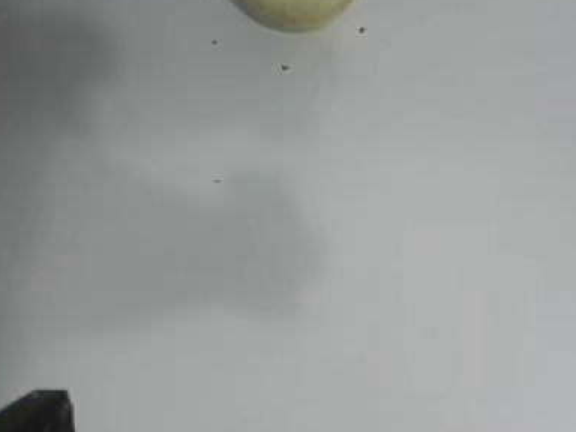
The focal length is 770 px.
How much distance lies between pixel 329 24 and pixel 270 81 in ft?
0.120

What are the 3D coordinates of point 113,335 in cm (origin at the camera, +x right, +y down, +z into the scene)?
(-7.4, 5.1, 33.3)

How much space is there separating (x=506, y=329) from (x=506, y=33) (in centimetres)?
13.0

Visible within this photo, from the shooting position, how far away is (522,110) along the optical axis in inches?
13.02

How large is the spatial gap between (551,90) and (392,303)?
0.381ft

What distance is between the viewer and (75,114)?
1.159 feet

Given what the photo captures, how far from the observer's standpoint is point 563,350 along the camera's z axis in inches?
12.22

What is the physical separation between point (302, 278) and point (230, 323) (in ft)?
0.118

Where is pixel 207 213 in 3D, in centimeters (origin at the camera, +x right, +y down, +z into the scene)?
(-3.5, -0.1, 33.9)

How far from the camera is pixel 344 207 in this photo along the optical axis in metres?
0.332

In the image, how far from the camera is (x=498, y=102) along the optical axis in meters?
0.333

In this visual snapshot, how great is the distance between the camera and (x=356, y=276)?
1.070ft

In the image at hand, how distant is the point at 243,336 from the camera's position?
327 mm

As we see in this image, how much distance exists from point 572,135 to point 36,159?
23.4cm

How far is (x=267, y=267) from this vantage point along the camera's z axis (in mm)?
331

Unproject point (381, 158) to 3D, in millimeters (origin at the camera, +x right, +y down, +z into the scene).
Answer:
(41, -25, 334)

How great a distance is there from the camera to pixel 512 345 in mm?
313
